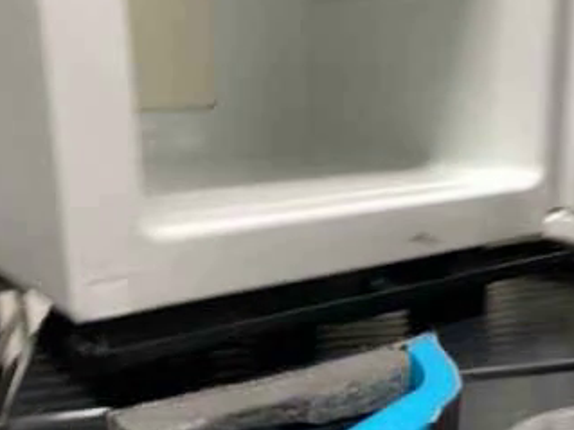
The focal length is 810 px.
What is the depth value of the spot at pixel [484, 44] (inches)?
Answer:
In camera coordinates, the spot at pixel [484, 44] has a depth of 20.8 inches.
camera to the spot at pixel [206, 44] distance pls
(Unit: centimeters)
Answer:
In this image, the depth of the spot at pixel [206, 44] is roughly 66.6 centimeters.
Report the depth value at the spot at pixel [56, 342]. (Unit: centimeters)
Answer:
The range from the camera to the spot at pixel [56, 342] is 40.7 centimeters.
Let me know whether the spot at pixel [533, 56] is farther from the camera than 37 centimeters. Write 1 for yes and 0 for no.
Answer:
1
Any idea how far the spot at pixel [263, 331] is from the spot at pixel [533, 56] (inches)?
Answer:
The spot at pixel [533, 56] lies at a distance from the spot at pixel [263, 331] of about 9.6 inches.
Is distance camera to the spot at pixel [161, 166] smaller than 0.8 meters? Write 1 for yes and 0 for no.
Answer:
1
